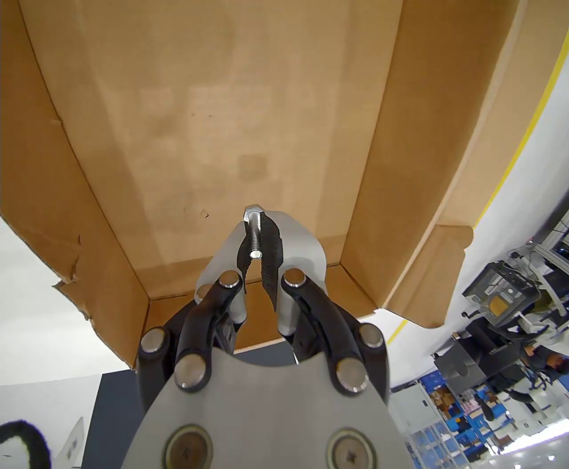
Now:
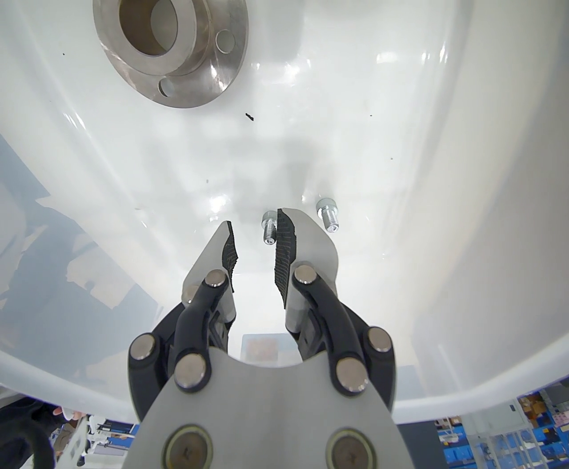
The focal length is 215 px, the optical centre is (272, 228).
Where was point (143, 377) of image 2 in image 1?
on the gripper
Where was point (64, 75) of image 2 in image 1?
out of view
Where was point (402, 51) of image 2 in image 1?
out of view
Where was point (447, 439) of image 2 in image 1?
hidden
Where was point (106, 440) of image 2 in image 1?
out of view
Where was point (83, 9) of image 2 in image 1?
out of view
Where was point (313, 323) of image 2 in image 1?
on the gripper
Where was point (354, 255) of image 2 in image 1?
out of view
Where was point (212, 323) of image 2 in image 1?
on the gripper
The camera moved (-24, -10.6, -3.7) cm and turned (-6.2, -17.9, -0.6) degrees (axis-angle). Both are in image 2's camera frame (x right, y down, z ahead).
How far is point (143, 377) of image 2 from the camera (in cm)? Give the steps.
In image 1: it moves with the camera, so can't triangulate
Estimated depth ≈ 6.1 cm
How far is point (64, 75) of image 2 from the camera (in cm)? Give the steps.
In image 1: out of view, so can't triangulate
Estimated depth ≈ 8.8 cm
